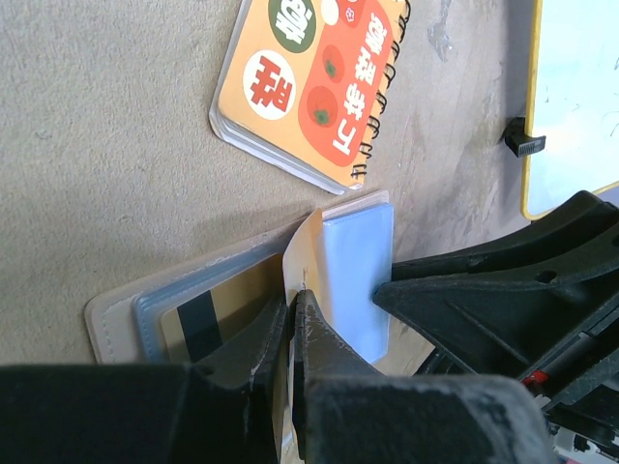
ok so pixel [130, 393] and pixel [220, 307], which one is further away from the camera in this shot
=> pixel [220, 307]
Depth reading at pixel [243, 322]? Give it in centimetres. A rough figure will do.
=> 14
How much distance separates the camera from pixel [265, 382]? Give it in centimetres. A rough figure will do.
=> 7
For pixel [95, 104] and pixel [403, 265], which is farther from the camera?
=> pixel [403, 265]
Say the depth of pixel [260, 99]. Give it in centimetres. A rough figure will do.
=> 13
